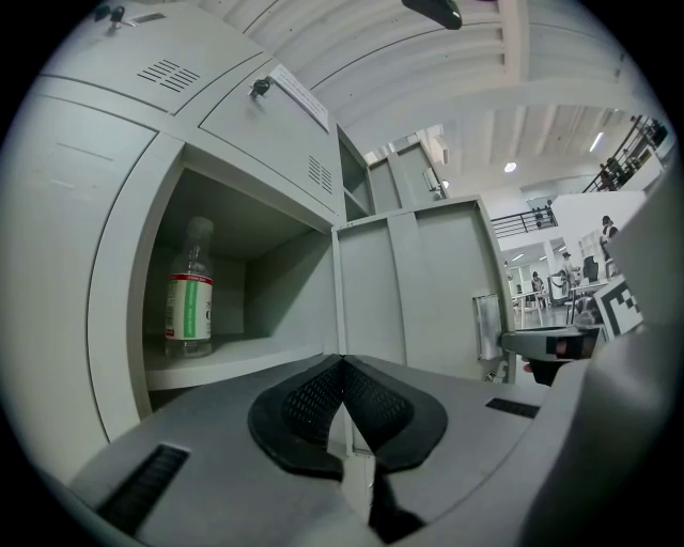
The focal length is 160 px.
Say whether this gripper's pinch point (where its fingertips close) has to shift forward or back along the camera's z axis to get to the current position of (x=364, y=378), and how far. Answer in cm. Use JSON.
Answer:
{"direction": "back", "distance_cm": 3.0}

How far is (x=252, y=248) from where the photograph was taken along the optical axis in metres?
0.387

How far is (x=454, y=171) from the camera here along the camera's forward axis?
4.173m

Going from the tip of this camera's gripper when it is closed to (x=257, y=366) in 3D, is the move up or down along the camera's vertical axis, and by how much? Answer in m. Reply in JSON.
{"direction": "down", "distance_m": 0.066}

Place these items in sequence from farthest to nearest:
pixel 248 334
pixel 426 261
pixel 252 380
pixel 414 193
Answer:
pixel 414 193 > pixel 248 334 > pixel 426 261 > pixel 252 380

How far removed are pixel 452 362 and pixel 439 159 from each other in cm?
584.4

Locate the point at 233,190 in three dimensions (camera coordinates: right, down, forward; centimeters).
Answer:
(-13.9, -10.7, 17.1)

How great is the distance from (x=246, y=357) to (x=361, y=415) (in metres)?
0.176

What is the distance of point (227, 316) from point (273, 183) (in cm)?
44.5

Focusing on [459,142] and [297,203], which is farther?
[459,142]

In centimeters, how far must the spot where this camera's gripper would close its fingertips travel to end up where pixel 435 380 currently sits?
5.9

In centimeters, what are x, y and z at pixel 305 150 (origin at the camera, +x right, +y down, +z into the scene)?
(-6.9, -23.2, 25.6)

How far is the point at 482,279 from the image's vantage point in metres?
0.194

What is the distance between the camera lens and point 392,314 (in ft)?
0.757

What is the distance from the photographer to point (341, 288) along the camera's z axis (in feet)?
0.886

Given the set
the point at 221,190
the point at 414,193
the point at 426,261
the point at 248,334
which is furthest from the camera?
the point at 414,193

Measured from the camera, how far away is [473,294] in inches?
7.73

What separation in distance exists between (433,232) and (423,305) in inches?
4.59

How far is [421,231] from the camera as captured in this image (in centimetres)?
24.1

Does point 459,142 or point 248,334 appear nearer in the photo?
point 248,334

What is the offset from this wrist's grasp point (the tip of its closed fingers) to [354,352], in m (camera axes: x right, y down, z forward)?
(0.012, 0.076, 0.138)

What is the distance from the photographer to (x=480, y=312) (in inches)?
7.38

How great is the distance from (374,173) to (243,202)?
1.970ft

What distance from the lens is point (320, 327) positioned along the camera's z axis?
29.4 centimetres

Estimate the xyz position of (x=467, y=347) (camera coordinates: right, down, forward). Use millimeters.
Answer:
(181, 108, 186)

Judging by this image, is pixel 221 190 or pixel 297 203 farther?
pixel 297 203

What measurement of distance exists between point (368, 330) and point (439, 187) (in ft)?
1.676
